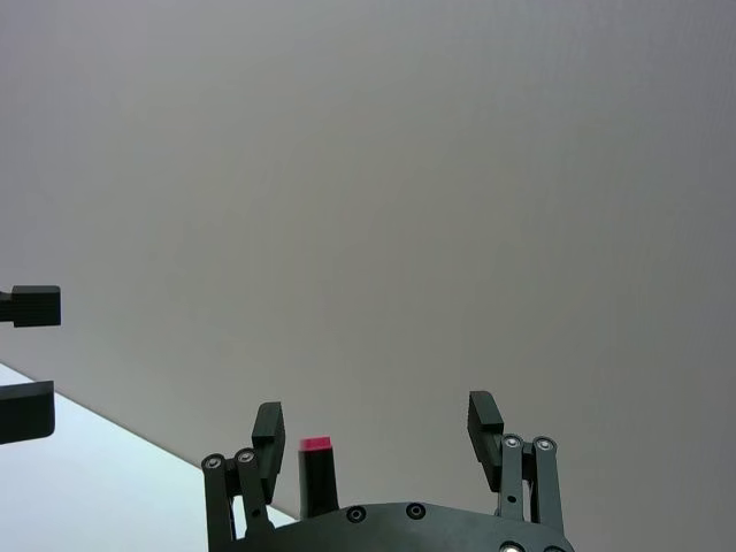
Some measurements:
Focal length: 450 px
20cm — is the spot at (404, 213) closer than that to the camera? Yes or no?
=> no
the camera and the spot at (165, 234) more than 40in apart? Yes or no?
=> no
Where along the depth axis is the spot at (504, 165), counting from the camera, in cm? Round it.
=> 28
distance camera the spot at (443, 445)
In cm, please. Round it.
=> 31
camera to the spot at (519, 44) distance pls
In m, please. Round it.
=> 0.27
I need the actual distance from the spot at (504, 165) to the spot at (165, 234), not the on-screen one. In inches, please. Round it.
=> 12
